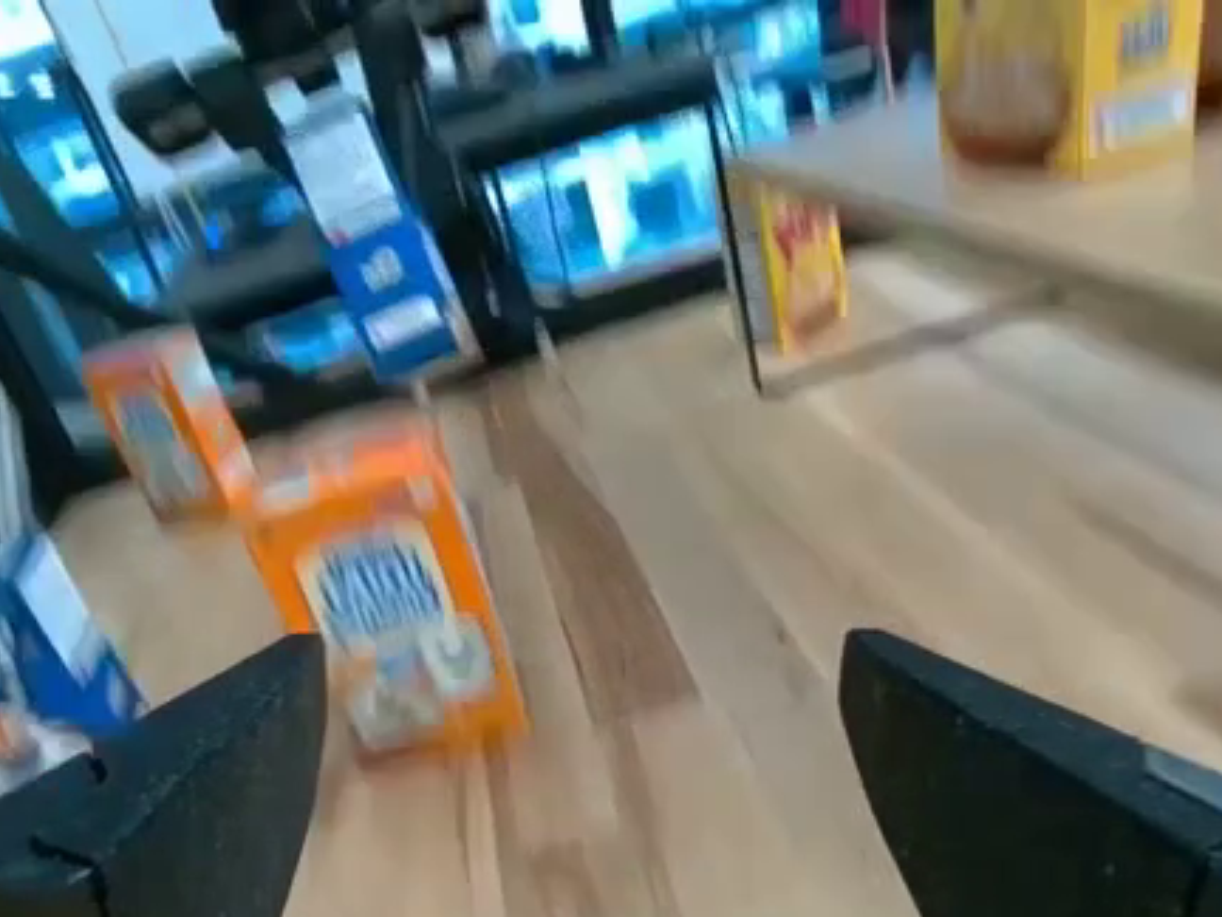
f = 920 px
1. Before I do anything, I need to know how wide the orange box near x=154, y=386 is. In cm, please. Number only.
8.1
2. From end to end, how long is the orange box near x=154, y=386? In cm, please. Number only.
12.8
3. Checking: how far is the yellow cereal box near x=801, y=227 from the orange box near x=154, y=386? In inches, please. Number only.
17.1
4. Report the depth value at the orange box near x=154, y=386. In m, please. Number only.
0.599
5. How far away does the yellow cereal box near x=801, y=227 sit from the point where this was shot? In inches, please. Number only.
23.4
